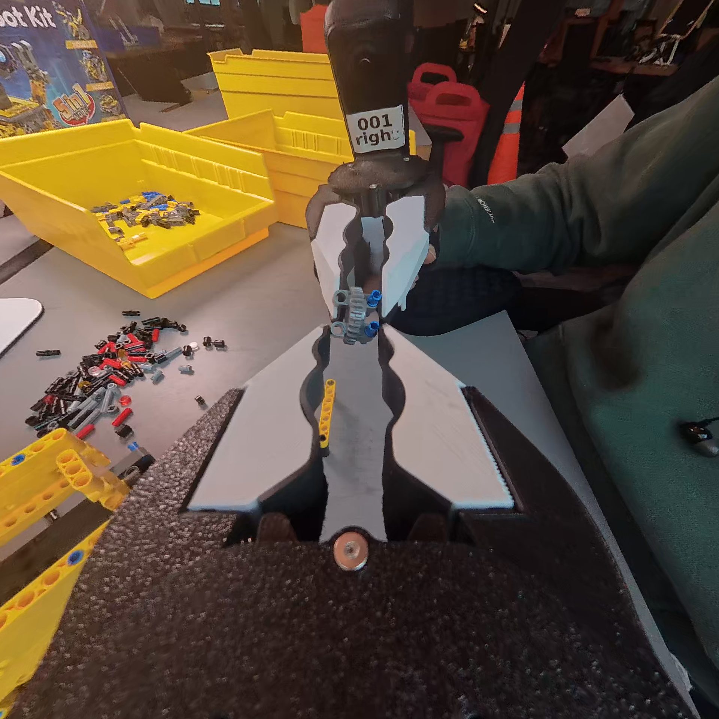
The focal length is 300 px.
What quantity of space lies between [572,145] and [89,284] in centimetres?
332.3

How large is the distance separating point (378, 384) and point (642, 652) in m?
0.229

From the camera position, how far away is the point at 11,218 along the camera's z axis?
450 mm

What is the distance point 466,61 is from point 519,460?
5330mm

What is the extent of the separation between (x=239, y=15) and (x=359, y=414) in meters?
4.007

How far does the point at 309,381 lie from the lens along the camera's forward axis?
0.322 ft

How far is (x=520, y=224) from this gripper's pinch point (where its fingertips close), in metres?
0.282

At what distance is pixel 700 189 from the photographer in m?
0.252

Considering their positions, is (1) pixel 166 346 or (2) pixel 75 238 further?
(2) pixel 75 238

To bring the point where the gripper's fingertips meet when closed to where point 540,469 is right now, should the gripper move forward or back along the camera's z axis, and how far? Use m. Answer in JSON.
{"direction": "back", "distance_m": 0.082}

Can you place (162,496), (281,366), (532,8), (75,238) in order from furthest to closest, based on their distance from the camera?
(532,8), (75,238), (281,366), (162,496)

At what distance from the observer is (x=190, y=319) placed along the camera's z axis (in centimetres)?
31.8

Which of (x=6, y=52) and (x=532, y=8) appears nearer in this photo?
(x=6, y=52)

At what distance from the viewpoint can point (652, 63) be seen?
232.4 cm

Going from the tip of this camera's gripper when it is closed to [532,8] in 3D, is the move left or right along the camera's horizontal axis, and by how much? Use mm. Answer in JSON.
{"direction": "right", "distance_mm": 532}

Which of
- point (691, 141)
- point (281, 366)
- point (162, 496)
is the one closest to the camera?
point (162, 496)

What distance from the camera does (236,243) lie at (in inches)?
15.55

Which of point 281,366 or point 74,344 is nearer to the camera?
point 281,366

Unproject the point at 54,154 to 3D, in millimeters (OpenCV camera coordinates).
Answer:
(-413, -278, 409)

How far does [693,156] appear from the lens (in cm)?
24.6

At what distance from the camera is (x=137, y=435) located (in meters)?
0.229

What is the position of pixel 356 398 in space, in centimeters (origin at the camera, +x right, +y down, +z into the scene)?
(-0.2, 3.3, 26.1)

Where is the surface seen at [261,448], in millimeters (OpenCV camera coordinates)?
(-25, 22, 75)

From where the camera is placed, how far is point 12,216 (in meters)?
0.456

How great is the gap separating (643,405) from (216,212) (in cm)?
55.4

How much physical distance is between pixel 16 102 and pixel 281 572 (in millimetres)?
707

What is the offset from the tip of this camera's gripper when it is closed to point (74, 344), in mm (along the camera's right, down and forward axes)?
(-273, 0, 136)
